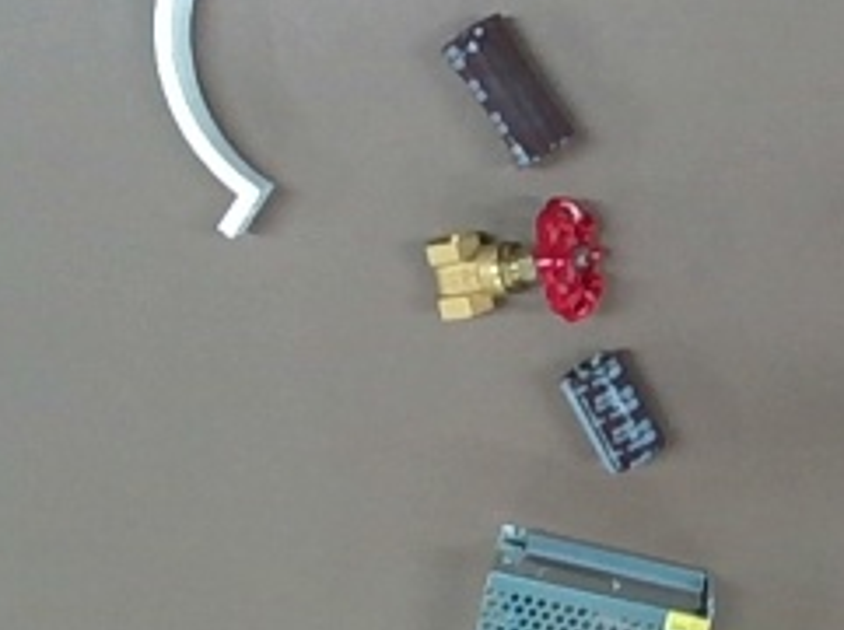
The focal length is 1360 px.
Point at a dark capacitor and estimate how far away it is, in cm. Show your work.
Location: (618, 407)
Edges: (588, 357), (639, 465)
Apparent size = sqrt((639 - 588)^2 + (465 - 357)^2) = 119 px
True size ≈ 5.1 cm
Depth = focal length * true size / apparent size = 1360 * 5.1 / 119 = 58.3 cm
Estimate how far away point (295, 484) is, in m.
0.628
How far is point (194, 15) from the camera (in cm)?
59.4
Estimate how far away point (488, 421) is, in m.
0.617
